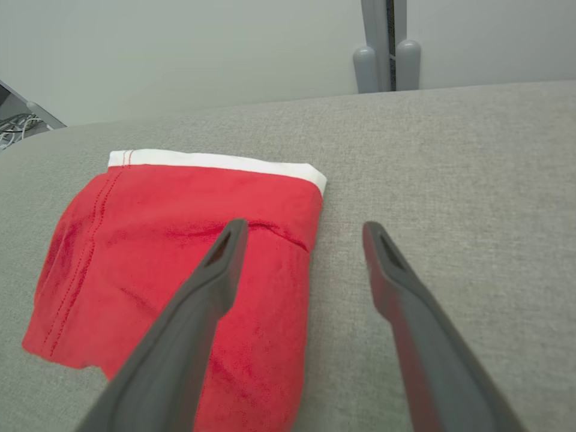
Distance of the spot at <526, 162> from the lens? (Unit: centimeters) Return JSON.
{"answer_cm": 17.6}
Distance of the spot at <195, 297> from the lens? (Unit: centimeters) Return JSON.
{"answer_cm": 7.6}
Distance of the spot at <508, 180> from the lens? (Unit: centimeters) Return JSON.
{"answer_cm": 17.2}
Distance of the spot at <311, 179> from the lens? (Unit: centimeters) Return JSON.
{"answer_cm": 19.1}
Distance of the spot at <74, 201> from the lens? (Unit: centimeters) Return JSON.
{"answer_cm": 19.6}
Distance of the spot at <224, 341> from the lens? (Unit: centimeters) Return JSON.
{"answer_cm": 13.8}
